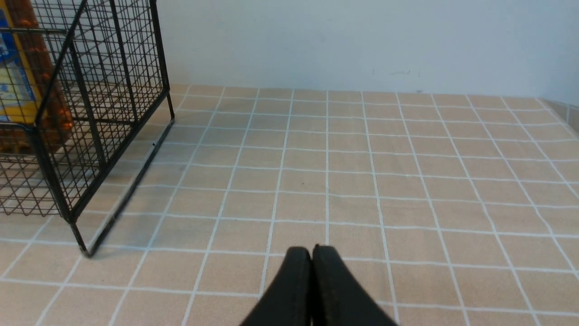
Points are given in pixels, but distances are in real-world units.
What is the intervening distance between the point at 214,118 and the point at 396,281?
31.3 cm

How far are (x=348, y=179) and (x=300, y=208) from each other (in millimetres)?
67

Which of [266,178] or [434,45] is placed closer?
[266,178]

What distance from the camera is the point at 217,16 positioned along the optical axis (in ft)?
1.757

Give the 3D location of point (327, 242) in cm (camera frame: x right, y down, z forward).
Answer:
(2.5, 6.1, 34.7)

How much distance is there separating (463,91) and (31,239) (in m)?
0.540

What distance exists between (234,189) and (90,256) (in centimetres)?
13.7

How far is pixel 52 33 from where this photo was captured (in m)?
0.287

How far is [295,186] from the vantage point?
0.409 meters

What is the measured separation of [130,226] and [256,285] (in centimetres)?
13.4

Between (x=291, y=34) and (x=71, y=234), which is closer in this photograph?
(x=71, y=234)

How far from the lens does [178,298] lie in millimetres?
304

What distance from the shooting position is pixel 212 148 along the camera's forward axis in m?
0.465

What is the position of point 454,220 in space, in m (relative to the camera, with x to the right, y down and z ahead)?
(0.140, 0.045, 0.370)

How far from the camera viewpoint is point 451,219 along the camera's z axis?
37.1 centimetres

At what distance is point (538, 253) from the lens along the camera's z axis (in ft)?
1.116

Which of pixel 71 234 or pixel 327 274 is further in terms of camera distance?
pixel 71 234

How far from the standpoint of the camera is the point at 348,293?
0.286 feet

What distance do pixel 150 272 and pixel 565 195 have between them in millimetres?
388

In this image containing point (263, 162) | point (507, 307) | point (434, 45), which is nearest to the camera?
point (507, 307)

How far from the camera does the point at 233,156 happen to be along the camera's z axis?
45.2 centimetres

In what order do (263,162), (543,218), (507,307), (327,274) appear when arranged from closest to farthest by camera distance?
(327,274), (507,307), (543,218), (263,162)

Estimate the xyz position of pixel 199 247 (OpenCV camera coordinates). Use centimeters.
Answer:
(-8.3, 6.5, 34.5)
